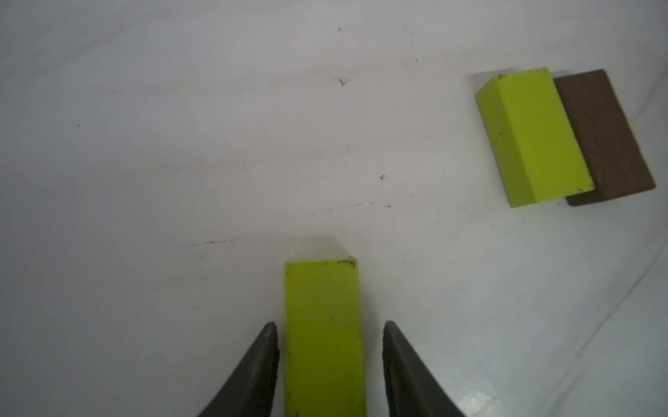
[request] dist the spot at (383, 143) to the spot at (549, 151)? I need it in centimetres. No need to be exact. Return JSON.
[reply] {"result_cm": 7}
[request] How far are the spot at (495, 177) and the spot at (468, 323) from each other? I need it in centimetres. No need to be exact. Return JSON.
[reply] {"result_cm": 7}
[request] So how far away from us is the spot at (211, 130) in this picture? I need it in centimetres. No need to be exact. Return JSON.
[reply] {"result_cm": 12}
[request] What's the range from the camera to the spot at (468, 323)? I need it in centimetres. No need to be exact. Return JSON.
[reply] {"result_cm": 11}
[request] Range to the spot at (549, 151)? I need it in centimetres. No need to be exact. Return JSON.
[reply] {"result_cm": 11}
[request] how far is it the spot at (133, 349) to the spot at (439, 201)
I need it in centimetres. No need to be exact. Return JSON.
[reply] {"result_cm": 15}
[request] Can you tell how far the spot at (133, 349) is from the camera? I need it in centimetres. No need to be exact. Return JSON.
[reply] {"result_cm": 10}
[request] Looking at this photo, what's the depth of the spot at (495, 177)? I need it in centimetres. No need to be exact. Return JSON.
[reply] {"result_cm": 12}
